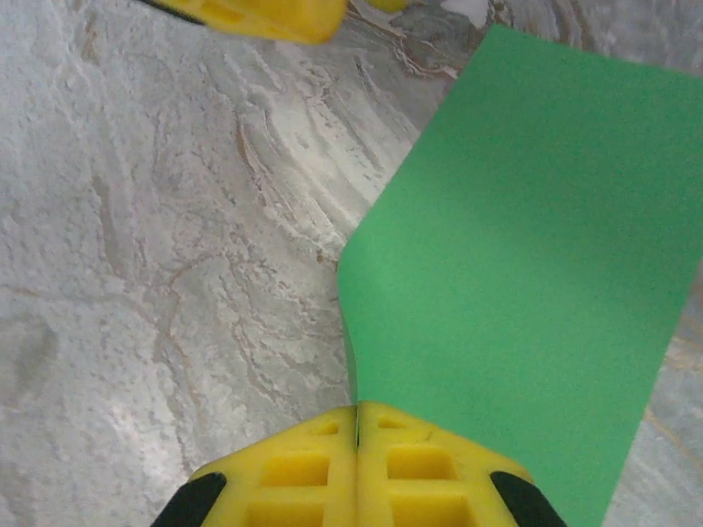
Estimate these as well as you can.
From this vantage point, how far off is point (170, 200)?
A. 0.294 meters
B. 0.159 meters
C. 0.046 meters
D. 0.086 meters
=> B. 0.159 meters
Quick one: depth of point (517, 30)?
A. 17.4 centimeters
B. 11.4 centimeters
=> A. 17.4 centimeters
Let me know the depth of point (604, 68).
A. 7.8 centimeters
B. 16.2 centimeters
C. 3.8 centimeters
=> B. 16.2 centimeters
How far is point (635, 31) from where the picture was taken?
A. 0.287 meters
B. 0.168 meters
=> B. 0.168 meters
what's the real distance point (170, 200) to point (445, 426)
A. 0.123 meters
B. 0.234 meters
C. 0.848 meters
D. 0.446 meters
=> A. 0.123 meters
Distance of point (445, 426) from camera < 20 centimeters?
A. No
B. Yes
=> B. Yes
